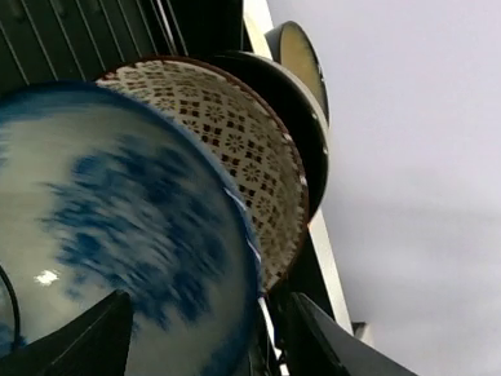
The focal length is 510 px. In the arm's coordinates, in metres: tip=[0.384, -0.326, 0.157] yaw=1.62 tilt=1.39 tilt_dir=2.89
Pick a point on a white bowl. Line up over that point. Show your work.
White bowl: pixel (93, 198)
Where the gripper would land: (149, 308)
Gap right in the picture ≈ -0.019 m
Gap up in the picture ≈ 0.032 m
Picture right, in the arm's axes = (cos(yaw), sin(yaw)) = (cos(1.62), sin(1.62)) = (-0.049, 0.999)
Picture up, in the arm's axes = (-sin(yaw), cos(yaw)) = (-0.999, -0.049)
Move = gap right × picture right + gap up × picture up = -0.019 × (-0.049, 0.999) + 0.032 × (-0.999, -0.049) = (-0.031, -0.021) m
Goal = tip + move = (0.384, -0.326) + (-0.031, -0.021) = (0.353, -0.347) m
Length of the move = √((-0.031)² + (-0.021)²) = 0.037 m
Lined up before the move (within 0.02 m)? 0.037 ≥ 0.02, so no
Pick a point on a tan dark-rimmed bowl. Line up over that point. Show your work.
Tan dark-rimmed bowl: pixel (194, 92)
Where the gripper would land: (149, 308)
Gap right in the picture ≈ 0.019 m
Gap up in the picture ≈ 0.092 m
Picture right, in the arm's axes = (cos(yaw), sin(yaw)) = (cos(1.62), sin(1.62)) = (-0.049, 0.999)
Picture up, in the arm's axes = (-sin(yaw), cos(yaw)) = (-0.999, -0.049)
Move = gap right × picture right + gap up × picture up = 0.019 × (-0.049, 0.999) + 0.092 × (-0.999, -0.049) = (-0.093, 0.014) m
Goal = tip + move = (0.384, -0.326) + (-0.093, 0.014) = (0.291, -0.312) m
Length of the move = √((-0.093)² + 0.014²) = 0.094 m
Lined up before the move (within 0.02 m)? 0.094 ≥ 0.02, so no
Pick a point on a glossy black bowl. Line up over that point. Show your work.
Glossy black bowl: pixel (271, 79)
Where the gripper would land: (149, 308)
Gap right in the picture ≈ 0.059 m
Gap up in the picture ≈ 0.120 m
Picture right, in the arm's axes = (cos(yaw), sin(yaw)) = (cos(1.62), sin(1.62)) = (-0.049, 0.999)
Picture up, in the arm's axes = (-sin(yaw), cos(yaw)) = (-0.999, -0.049)
Move = gap right × picture right + gap up × picture up = 0.059 × (-0.049, 0.999) + 0.120 × (-0.999, -0.049) = (-0.123, 0.053) m
Goal = tip + move = (0.384, -0.326) + (-0.123, 0.053) = (0.261, -0.273) m
Length of the move = √((-0.123)² + 0.053²) = 0.134 m
Lined up before the move (within 0.02 m)? 0.134 ≥ 0.02, so no
